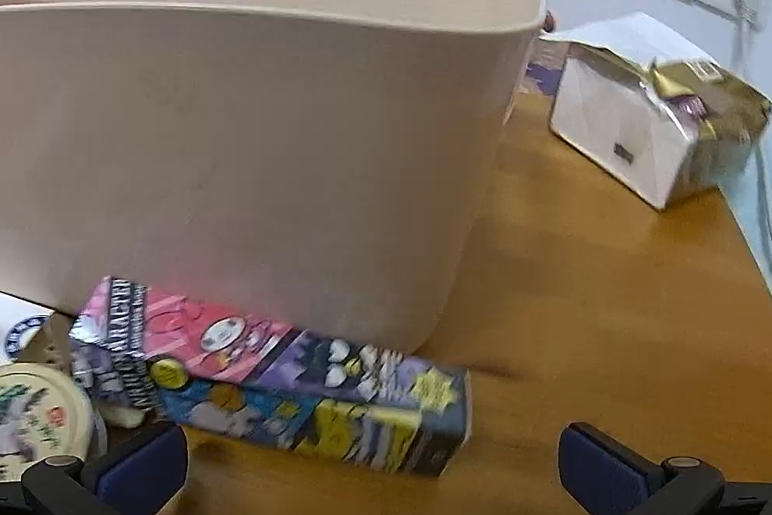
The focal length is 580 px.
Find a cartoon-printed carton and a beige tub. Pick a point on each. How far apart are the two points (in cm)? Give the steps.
Cartoon-printed carton: at (219, 369), depth ≈ 15.0 cm
Beige tub: at (249, 108), depth ≈ 11.7 cm
Difference across the image ≈ 6.1 cm
Depth difference = 15.0 - 11.7 = 3.3 cm
Total distance = sqrt(difference across the image^2 + depth difference^2) = sqrt(6.1^2 + 3.3^2) = 6.9 cm
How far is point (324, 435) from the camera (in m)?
0.16
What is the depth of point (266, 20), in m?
0.10
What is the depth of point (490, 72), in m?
0.12
